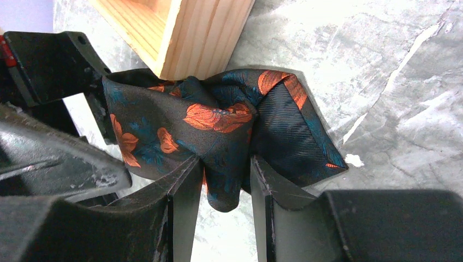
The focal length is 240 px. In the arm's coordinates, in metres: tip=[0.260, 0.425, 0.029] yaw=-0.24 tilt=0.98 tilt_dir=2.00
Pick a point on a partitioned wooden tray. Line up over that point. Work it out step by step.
Partitioned wooden tray: at (182, 33)
Going straight down, the gripper lands at: (226, 159)
Offset right in the picture ≈ -0.003 m
Offset up in the picture ≈ 0.071 m
Picture right, in the arm's axes = (cos(yaw), sin(yaw)) = (cos(-0.24), sin(-0.24)) = (0.971, -0.238)
Picture up, in the arm's axes = (-sin(yaw), cos(yaw)) = (0.238, 0.971)
Move = offset right × picture right + offset up × picture up = -0.003 × (0.971, -0.238) + 0.071 × (0.238, 0.971) = (0.014, 0.070) m
Goal = tip + move = (0.260, 0.425) + (0.014, 0.070) = (0.274, 0.495) m
Distance to move = √(0.014² + 0.070²) = 0.071 m
Lined up before moving (within 0.02 m)? 0.071 ≥ 0.02, so no
